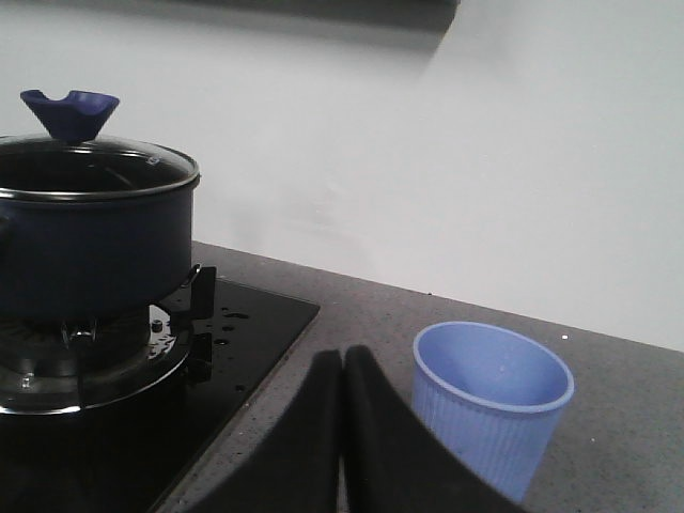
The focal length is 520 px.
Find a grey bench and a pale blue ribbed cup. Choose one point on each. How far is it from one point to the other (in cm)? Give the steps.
Grey bench: pixel (631, 428), depth ≈ 41.9 cm
Pale blue ribbed cup: pixel (491, 405), depth ≈ 24.0 cm
Offset in the image plane ≈ 17.5 cm
Depth offset = 41.9 − 24.0 = 17.9 cm
Distance = √(offset in the image plane² + depth offset²) = √(17.5² + 17.9²) = 25.0 cm
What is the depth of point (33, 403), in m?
0.348
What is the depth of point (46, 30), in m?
0.649
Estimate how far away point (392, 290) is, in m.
0.610
